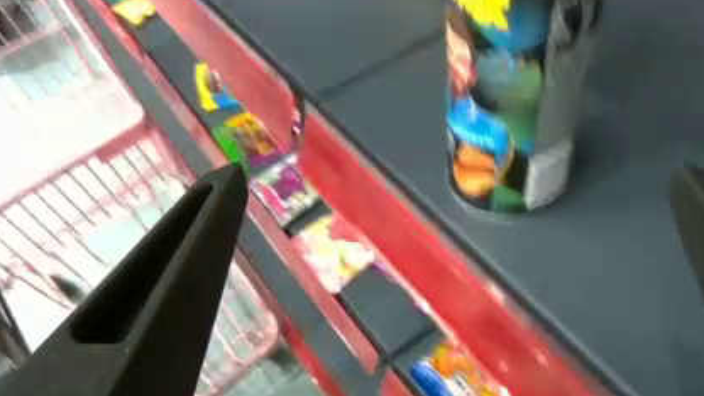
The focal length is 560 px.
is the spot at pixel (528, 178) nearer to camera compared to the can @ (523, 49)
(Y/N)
N

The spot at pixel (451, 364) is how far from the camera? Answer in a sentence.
It's roughly 620 mm from the lens.

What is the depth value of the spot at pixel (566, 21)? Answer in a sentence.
It's roughly 191 mm from the lens.

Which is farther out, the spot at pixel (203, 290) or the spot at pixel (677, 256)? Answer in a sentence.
The spot at pixel (677, 256) lies farther out.

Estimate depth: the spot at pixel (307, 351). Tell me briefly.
1129 mm.

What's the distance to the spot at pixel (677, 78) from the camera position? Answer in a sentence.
That's 313 mm.

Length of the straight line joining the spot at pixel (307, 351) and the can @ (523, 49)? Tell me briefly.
About 1010 mm.

